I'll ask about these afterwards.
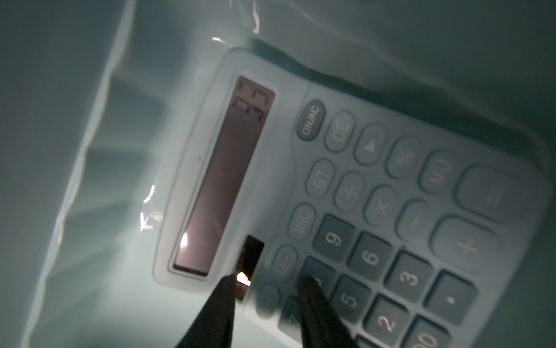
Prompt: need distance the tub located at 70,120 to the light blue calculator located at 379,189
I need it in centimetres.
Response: 12.2

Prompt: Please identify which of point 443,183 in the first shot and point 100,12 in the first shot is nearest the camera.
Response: point 100,12 in the first shot

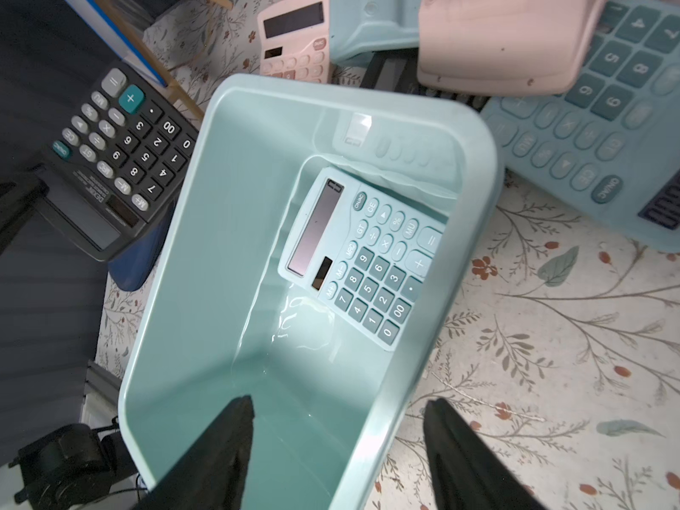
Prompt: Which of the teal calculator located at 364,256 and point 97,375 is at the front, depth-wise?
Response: teal calculator located at 364,256

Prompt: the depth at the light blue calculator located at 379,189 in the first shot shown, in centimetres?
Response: 8.8

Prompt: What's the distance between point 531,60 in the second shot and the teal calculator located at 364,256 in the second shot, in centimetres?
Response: 18.1

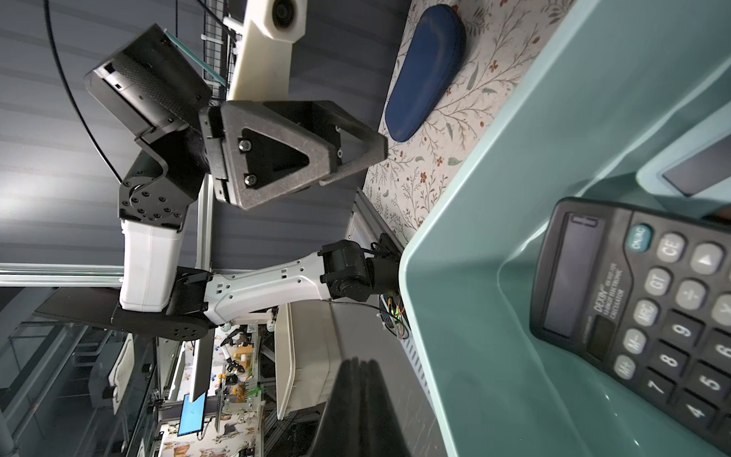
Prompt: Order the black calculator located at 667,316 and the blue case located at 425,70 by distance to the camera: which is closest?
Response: black calculator

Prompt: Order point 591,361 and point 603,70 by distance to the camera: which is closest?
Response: point 603,70

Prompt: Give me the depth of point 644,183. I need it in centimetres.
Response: 18.9

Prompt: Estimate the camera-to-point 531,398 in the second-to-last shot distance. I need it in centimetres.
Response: 21.8

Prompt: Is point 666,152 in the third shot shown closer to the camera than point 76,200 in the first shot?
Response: nope

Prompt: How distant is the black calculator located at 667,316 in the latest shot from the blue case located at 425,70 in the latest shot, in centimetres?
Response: 38.7

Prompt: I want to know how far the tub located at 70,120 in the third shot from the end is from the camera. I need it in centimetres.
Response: 6.8

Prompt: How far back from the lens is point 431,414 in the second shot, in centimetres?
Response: 9.2

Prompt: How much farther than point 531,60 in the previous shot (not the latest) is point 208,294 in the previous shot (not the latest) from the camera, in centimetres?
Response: 8.8

